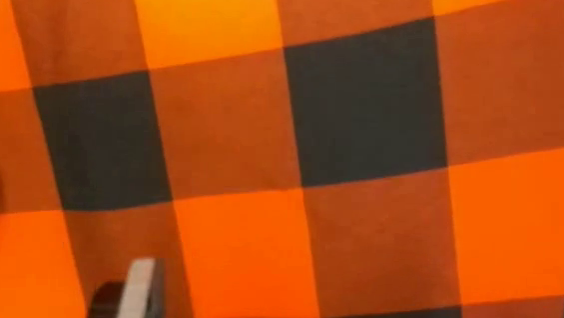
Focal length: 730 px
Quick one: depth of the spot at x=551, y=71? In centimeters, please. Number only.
19.4

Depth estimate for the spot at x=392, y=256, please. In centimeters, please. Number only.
21.6

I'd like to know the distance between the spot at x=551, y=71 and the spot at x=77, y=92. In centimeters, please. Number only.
13.6

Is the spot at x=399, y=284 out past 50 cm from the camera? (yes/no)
No.

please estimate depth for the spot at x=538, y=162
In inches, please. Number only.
7.9

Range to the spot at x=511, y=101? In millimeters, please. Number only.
198

